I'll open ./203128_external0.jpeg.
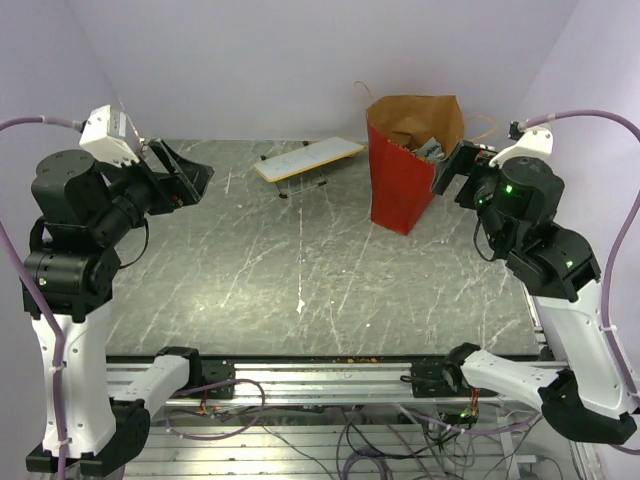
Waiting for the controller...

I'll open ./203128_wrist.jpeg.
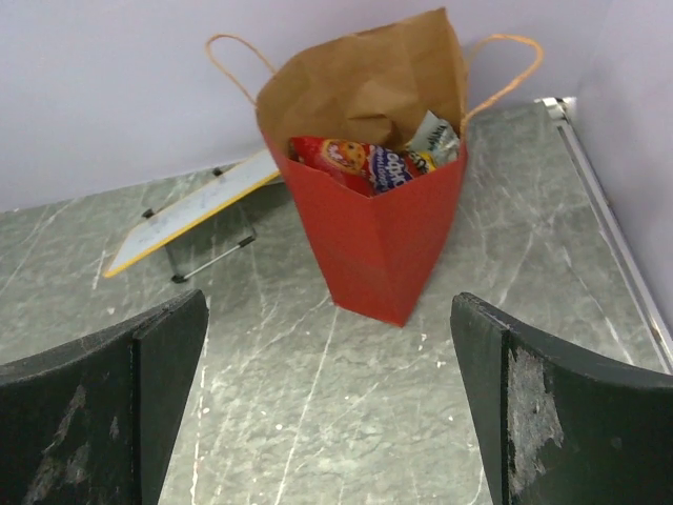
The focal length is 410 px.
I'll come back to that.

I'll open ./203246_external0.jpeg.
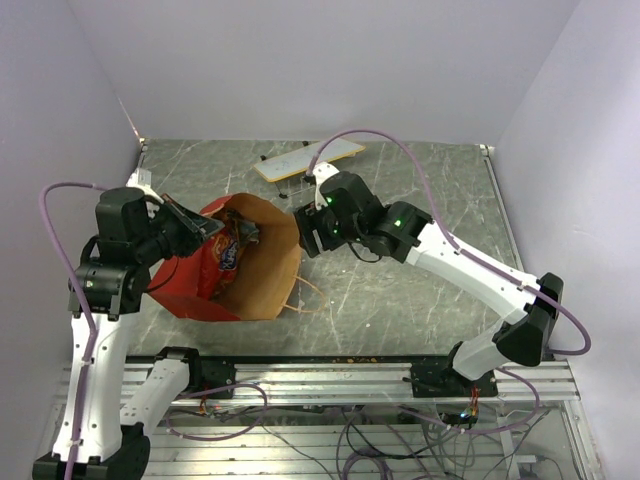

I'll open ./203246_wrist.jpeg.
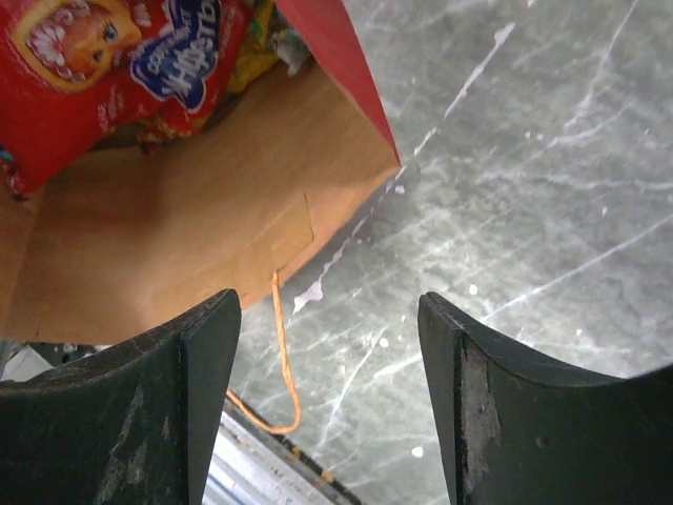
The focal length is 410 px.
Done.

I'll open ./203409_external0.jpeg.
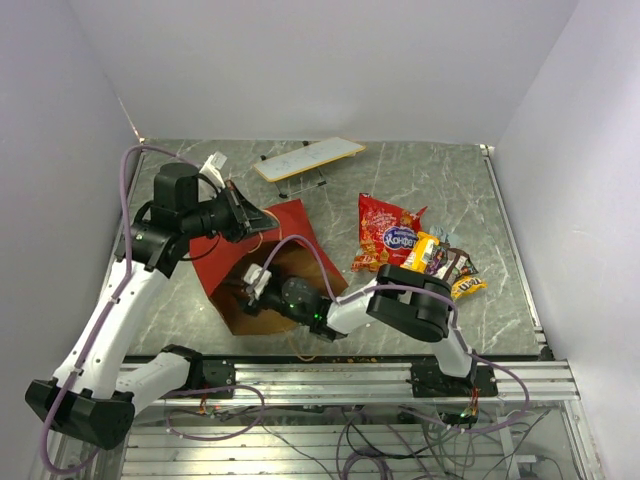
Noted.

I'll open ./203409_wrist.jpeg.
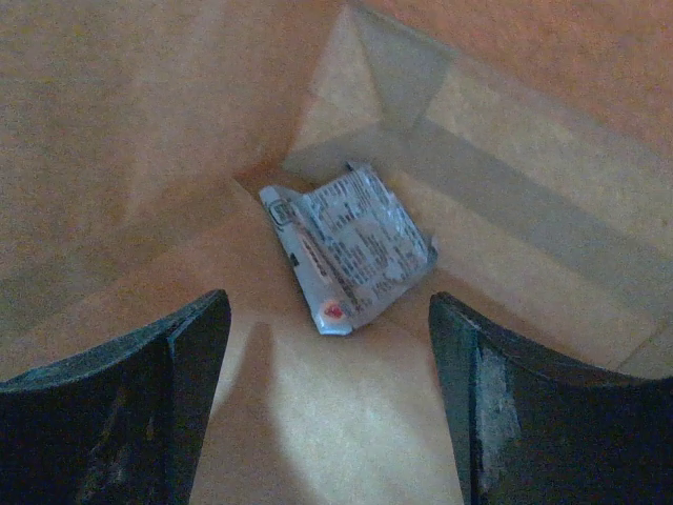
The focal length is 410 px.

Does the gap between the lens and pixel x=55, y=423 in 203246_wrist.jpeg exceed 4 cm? yes
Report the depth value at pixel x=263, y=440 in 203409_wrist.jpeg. 14.6 cm
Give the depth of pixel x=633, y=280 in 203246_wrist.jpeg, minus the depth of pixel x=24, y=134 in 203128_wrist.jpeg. -34.6 cm
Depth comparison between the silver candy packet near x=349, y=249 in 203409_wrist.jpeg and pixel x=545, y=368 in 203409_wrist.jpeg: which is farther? the silver candy packet near x=349, y=249 in 203409_wrist.jpeg
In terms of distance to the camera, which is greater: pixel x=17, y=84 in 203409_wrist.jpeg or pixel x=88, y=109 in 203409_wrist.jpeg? pixel x=88, y=109 in 203409_wrist.jpeg
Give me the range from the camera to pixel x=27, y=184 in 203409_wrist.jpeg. 12.1 cm
